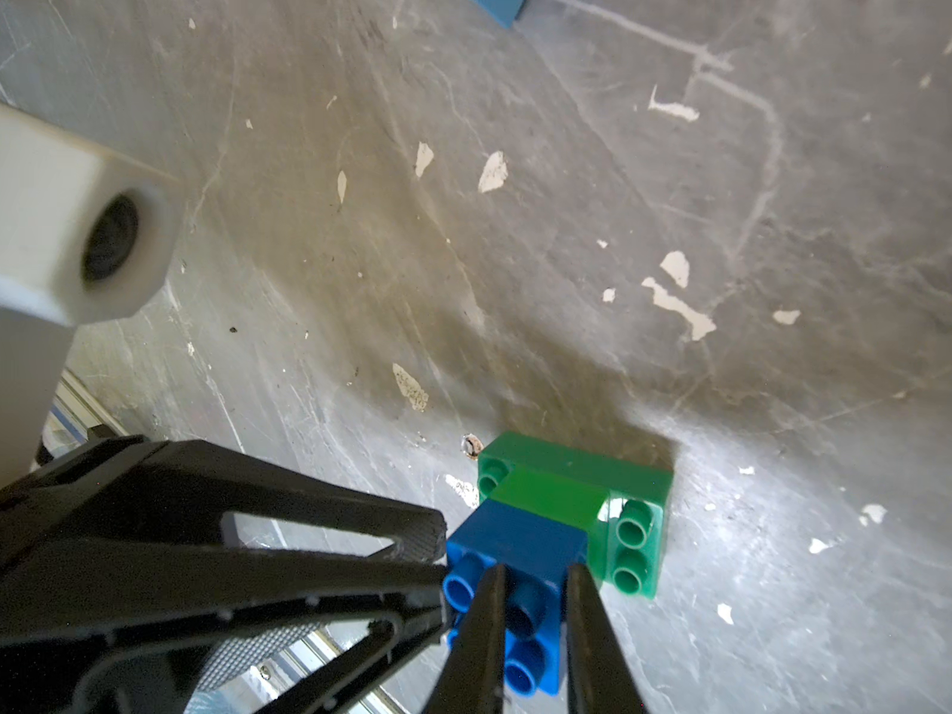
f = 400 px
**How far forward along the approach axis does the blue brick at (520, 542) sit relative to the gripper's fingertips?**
approx. 5 mm

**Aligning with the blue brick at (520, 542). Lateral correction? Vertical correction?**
3 mm left / 8 mm up

